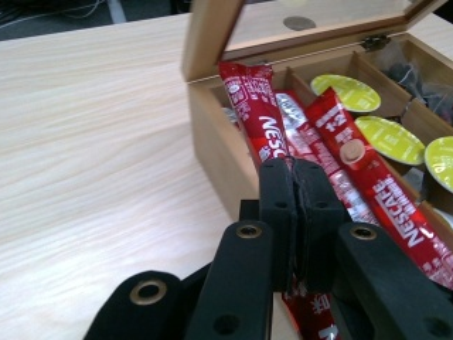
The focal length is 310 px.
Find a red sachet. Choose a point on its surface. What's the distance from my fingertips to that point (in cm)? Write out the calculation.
Where the fingertips would meet: at (289, 190), depth: about 11.4 cm
Red sachet: at (404, 221), depth: about 16.9 cm
Ahead = object depth - fingertip depth = 16.9 - 11.4 = 5.5 cm
Right of the fingertips: about 6.8 cm
Down from the fingertips: about 2.1 cm
Distance = sqrt(ahead^2 + right^2 + down^2) = sqrt(5.5^2 + 6.8^2 + 2.1^2) = 9.0 cm
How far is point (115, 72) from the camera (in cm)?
34.2
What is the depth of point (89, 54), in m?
0.361
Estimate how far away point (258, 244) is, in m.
0.064
